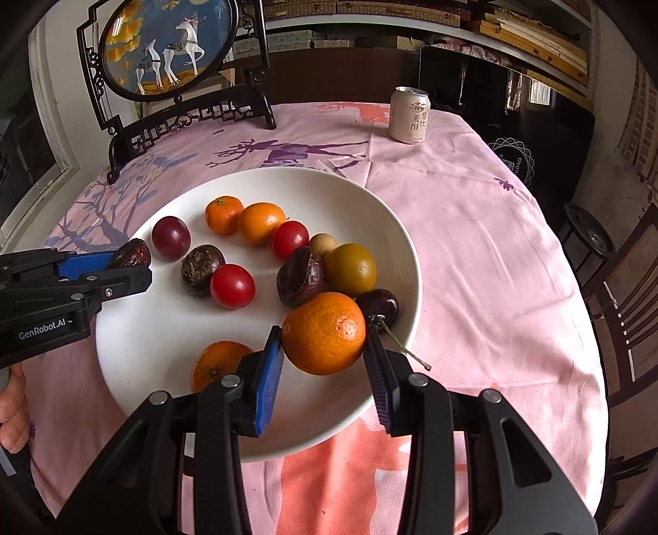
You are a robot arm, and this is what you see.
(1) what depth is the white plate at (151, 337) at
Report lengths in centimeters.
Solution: Around 16.1 centimeters.
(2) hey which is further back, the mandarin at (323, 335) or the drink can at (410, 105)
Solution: The drink can is more distant.
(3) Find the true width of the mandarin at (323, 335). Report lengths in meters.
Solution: It measures about 0.039 meters.
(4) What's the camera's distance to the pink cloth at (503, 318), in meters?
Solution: 0.158 meters from the camera.
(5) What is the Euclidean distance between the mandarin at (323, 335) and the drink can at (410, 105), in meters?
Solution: approx 0.372 meters
